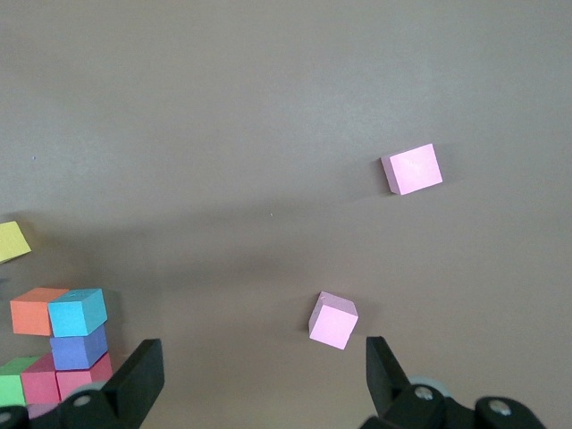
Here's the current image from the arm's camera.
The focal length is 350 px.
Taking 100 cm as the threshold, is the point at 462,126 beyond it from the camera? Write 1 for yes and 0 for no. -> 0
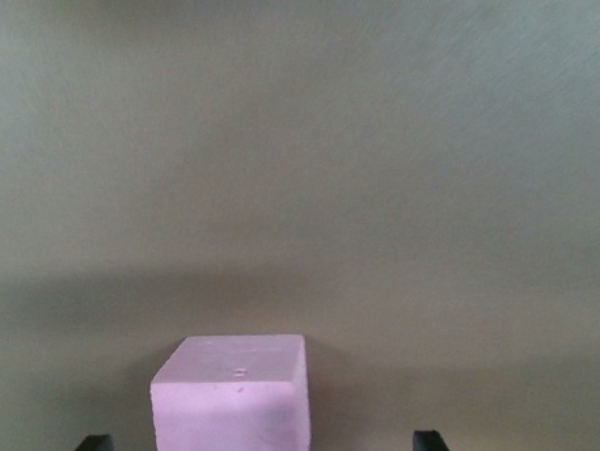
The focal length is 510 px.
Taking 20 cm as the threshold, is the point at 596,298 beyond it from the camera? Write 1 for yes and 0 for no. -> 1
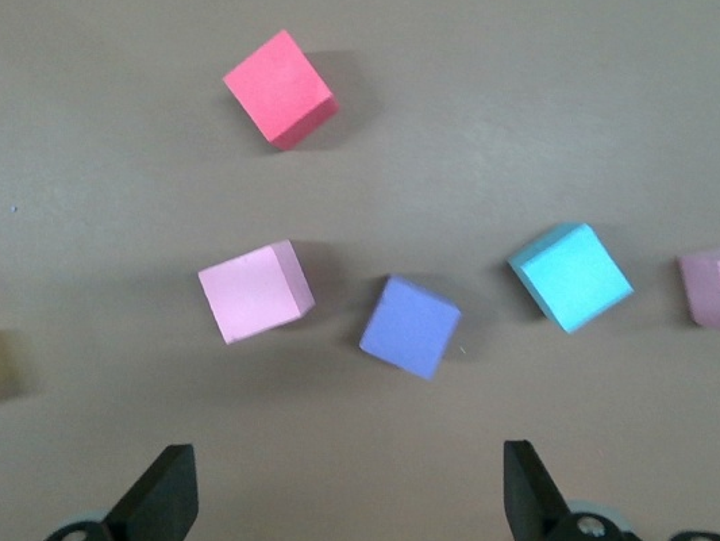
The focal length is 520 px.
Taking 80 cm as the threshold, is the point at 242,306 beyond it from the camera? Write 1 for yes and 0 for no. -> 0
